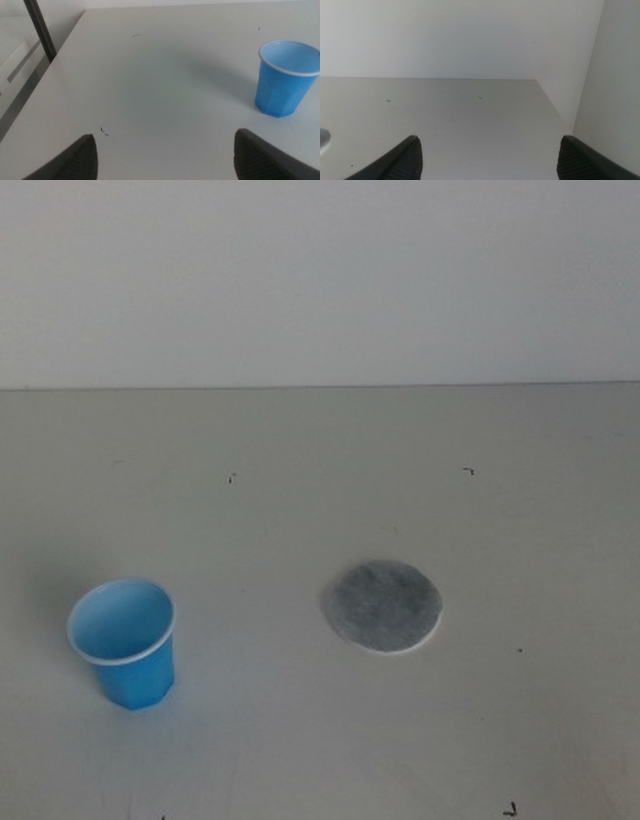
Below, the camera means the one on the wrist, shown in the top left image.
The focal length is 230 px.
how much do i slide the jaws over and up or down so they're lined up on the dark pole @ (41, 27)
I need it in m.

0.209 left / 0.026 up

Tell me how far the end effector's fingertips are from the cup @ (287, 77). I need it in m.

0.182

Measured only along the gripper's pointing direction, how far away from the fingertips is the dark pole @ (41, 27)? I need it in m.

0.309

